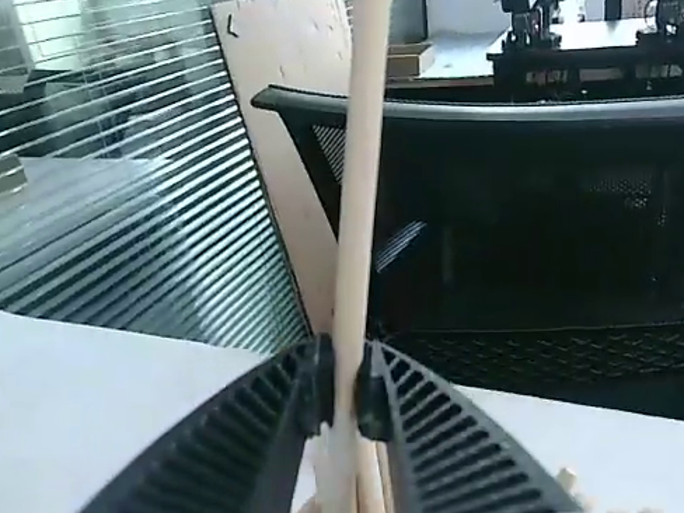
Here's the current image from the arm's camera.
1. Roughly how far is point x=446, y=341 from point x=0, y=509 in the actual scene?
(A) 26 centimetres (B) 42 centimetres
B
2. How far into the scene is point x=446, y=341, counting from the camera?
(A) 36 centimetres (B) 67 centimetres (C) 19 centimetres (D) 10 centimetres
B
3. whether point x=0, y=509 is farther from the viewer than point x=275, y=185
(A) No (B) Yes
A
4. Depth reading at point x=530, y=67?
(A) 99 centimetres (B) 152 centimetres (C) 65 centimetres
A
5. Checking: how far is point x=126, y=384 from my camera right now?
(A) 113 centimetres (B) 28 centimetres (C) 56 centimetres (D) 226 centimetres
C
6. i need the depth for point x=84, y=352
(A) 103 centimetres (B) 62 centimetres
B
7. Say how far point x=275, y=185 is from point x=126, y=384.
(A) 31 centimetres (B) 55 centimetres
B
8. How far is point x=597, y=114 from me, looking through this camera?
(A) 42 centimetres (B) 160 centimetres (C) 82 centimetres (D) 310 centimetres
A
